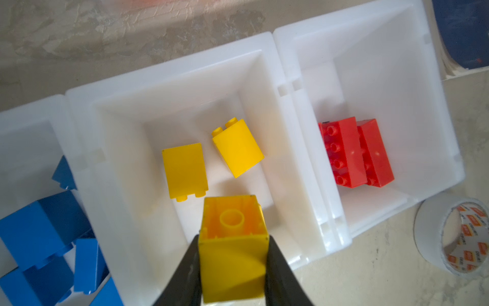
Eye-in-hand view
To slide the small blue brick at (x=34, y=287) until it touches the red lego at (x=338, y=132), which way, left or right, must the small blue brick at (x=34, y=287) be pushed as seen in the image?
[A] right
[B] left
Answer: A
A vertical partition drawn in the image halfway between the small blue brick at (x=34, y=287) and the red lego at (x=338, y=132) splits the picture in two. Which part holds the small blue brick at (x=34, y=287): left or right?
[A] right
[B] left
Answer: B
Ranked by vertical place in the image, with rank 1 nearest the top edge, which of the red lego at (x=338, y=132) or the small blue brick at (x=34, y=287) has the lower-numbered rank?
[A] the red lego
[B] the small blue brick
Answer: A
